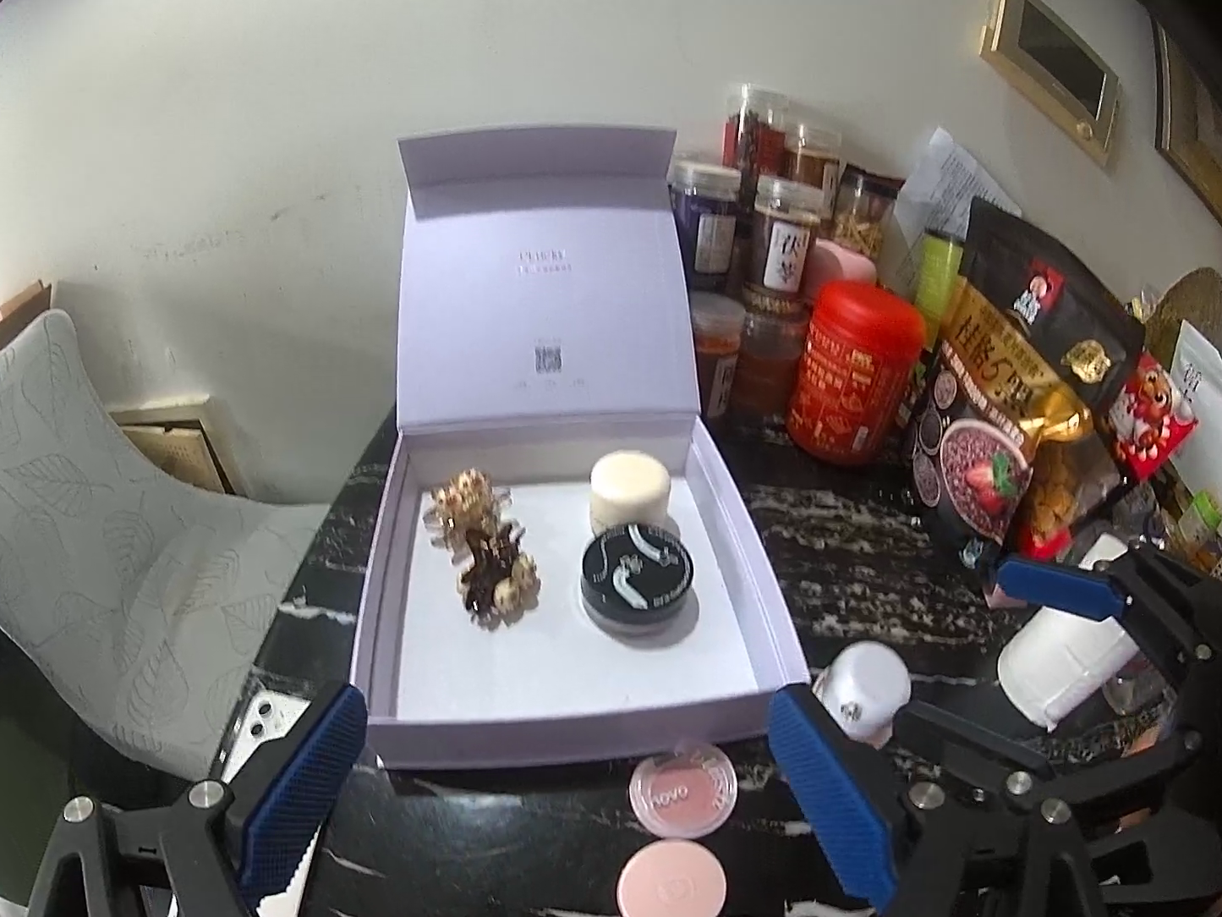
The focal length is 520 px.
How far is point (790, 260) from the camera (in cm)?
36.8
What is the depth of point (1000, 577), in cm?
15.7
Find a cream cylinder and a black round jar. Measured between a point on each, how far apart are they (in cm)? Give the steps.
Cream cylinder: pixel (629, 491), depth ~ 32.9 cm
Black round jar: pixel (638, 576), depth ~ 30.3 cm
Gap across the image ~ 5.2 cm
Depth gap = 32.9 - 30.3 = 2.6 cm
Distance = sqrt(gap across the image**2 + depth gap**2) = sqrt(5.2**2 + 2.6**2) = 5.8 cm
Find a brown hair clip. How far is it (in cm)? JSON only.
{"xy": [481, 551], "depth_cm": 30.7}
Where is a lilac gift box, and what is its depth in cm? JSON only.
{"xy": [578, 720], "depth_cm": 22.4}
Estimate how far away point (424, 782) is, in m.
0.25
